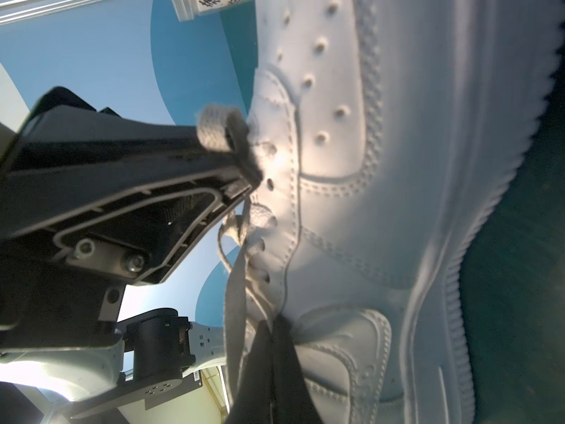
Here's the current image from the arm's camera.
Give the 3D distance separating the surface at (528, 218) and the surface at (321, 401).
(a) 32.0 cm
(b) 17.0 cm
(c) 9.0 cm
c
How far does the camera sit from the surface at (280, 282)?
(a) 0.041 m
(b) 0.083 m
b
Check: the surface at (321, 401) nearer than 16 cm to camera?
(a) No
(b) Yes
b
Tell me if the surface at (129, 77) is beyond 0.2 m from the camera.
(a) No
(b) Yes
b
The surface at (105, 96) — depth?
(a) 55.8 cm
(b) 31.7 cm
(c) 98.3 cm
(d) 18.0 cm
a
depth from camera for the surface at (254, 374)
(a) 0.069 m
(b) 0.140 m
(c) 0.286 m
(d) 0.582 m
a
